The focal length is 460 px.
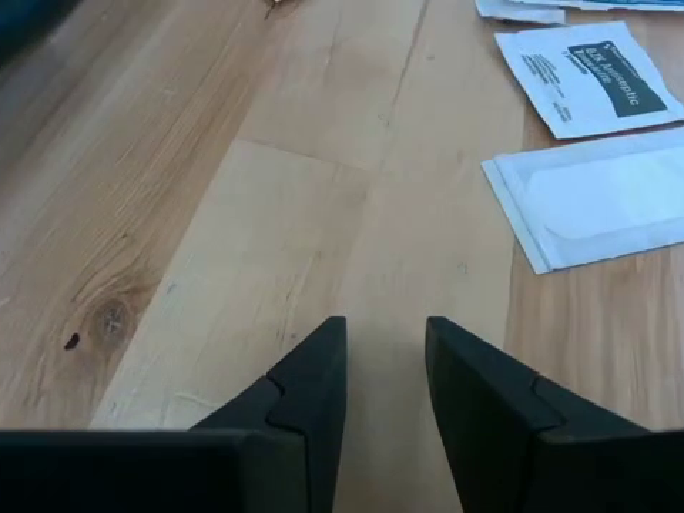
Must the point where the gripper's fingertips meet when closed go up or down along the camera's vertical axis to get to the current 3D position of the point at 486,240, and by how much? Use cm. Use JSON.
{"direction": "up", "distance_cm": 2.5}

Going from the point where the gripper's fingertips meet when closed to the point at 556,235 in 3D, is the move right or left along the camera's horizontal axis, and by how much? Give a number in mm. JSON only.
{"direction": "right", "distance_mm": 51}

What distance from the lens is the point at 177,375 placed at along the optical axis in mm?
107

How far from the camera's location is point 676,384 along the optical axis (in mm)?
114

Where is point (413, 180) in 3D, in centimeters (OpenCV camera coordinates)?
(2.2, -2.3, 13.9)

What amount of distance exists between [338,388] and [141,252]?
0.220 ft

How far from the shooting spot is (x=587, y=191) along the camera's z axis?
142mm

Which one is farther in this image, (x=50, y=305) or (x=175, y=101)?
(x=175, y=101)

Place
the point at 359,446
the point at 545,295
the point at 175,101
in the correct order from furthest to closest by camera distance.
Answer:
the point at 175,101
the point at 545,295
the point at 359,446

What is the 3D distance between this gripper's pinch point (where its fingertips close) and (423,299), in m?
0.017

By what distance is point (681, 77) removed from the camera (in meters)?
0.172

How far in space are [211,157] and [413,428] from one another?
9.4 centimetres

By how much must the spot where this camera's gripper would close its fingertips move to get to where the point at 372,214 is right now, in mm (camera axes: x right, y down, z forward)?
(-2, -32, 23)

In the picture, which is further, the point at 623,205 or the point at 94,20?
the point at 94,20

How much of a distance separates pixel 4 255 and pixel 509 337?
0.429 feet

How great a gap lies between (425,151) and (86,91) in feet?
0.358

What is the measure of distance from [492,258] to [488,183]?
0.087 feet

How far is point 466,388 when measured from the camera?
0.079m

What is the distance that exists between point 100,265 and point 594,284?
0.434 feet

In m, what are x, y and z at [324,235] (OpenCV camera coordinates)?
(-0.005, -0.006, 0.128)

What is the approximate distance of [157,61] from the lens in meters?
0.155

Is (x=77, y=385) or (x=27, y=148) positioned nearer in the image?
(x=77, y=385)

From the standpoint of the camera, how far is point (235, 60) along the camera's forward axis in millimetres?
158

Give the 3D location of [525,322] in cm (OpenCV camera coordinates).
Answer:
(4.8, 1.7, 11.9)

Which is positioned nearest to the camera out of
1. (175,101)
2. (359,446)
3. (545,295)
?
(359,446)

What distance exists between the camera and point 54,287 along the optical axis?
4.52 inches

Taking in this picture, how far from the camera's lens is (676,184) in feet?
0.479
